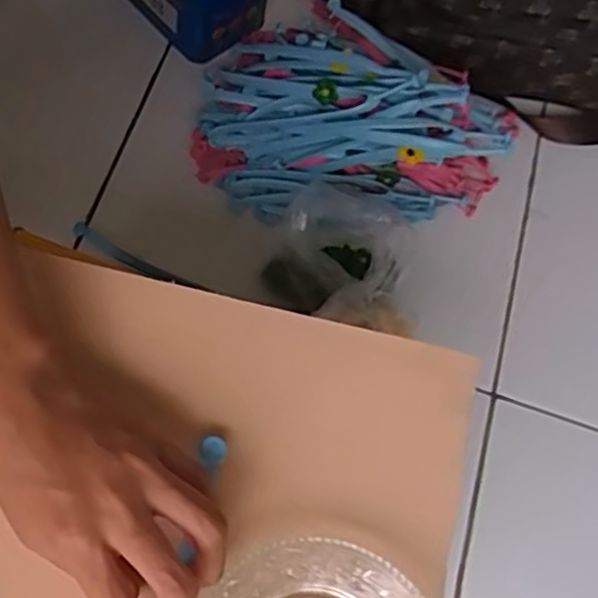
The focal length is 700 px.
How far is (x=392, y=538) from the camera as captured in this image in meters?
0.349

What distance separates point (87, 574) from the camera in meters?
0.279

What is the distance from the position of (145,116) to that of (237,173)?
21.6 centimetres

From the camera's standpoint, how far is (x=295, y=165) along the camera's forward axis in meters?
0.647

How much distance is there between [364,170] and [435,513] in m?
0.393

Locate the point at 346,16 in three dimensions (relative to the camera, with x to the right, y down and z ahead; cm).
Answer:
(4.5, -27.7, 67.8)

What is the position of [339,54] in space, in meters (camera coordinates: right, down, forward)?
(0.035, -0.221, 0.626)

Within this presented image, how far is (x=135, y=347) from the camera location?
0.360m

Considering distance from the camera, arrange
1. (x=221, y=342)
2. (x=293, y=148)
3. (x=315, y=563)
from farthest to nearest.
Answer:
(x=293, y=148) → (x=221, y=342) → (x=315, y=563)

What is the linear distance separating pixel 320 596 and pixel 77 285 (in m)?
0.194

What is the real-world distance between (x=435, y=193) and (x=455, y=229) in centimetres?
3.9

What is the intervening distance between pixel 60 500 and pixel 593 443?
50.4cm

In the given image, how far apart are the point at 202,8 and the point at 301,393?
0.450 metres

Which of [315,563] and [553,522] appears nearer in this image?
[315,563]

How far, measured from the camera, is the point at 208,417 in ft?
1.162

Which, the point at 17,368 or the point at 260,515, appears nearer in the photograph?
the point at 17,368

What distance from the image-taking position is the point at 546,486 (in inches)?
25.14

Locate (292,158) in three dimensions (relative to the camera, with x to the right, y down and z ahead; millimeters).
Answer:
(-8, -130, 642)

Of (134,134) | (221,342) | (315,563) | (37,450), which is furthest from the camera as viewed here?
(134,134)

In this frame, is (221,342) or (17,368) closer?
(17,368)

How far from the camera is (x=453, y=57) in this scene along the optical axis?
2.223ft

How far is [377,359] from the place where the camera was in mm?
375

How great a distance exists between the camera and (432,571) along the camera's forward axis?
0.348m
